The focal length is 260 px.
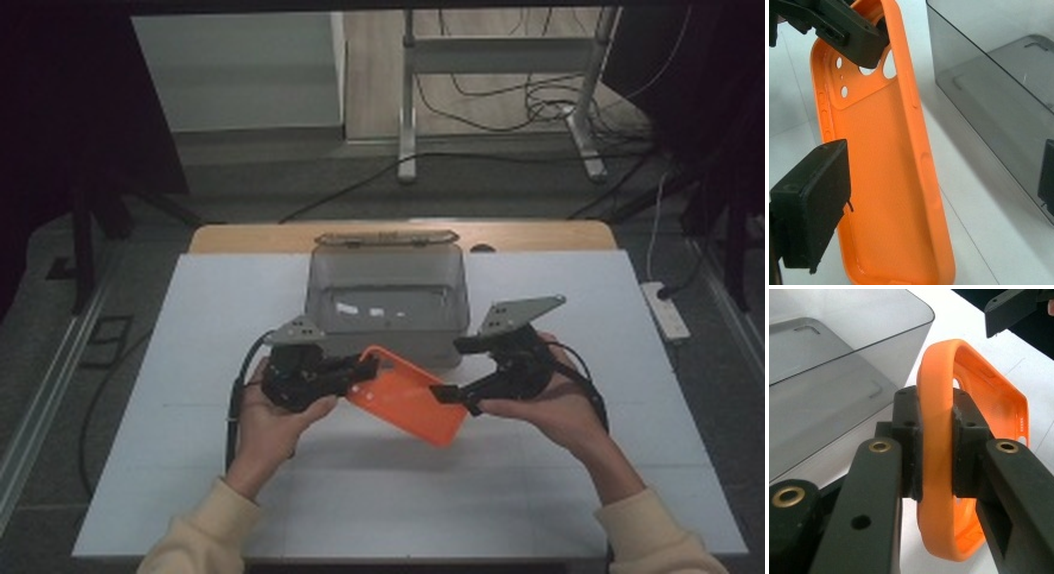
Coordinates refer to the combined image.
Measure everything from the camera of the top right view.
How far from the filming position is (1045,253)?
189 mm

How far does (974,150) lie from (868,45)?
0.500 feet

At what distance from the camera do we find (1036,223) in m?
0.20

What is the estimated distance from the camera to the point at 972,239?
20.4cm

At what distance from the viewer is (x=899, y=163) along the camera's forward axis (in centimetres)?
14.0

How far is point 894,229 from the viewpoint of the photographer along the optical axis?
14.5 centimetres

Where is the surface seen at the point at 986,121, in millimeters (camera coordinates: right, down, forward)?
(67, -18, 227)

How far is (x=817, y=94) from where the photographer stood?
0.17m

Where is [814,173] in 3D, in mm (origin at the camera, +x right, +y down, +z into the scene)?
(-25, 8, 68)

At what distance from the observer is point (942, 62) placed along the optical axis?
0.850 ft

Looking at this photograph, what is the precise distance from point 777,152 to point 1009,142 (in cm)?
23.6

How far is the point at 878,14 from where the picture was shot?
0.475ft

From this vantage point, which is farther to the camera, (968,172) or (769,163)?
(769,163)

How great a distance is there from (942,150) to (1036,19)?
0.823ft

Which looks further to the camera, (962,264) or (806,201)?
(962,264)

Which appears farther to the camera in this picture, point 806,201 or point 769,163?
point 769,163

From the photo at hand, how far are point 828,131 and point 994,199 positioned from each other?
0.14m
